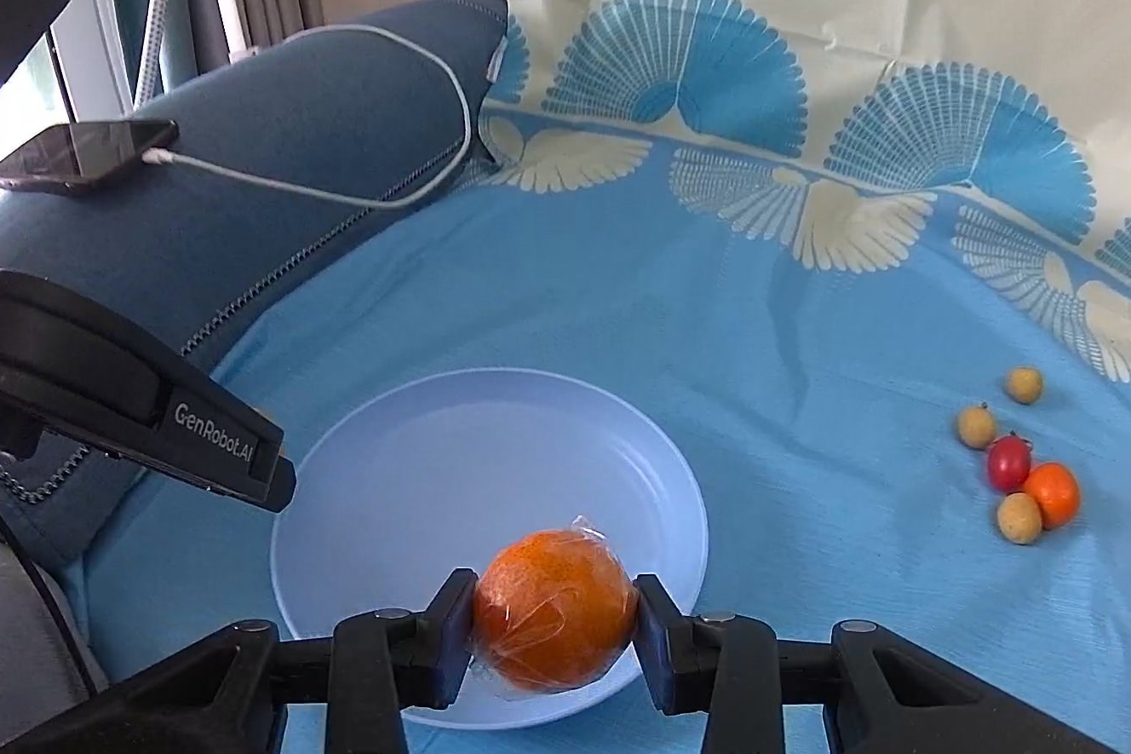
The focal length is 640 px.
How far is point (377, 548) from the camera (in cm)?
28.8
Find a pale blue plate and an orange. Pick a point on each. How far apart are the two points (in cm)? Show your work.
Pale blue plate: at (461, 463), depth: about 32.2 cm
Orange: at (555, 602), depth: about 11.8 cm
Gap across the image: about 5.2 cm
Depth gap = 32.2 - 11.8 = 20.4 cm
Straight-line distance = sqrt(gap across the image^2 + depth gap^2) = sqrt(5.2^2 + 20.4^2) = 21.1 cm
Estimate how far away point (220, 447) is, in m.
0.117
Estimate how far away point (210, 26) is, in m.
0.660
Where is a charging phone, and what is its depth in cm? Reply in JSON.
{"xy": [68, 160], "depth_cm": 27.8}
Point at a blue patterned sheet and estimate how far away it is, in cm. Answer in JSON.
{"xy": [806, 321], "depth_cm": 40.8}
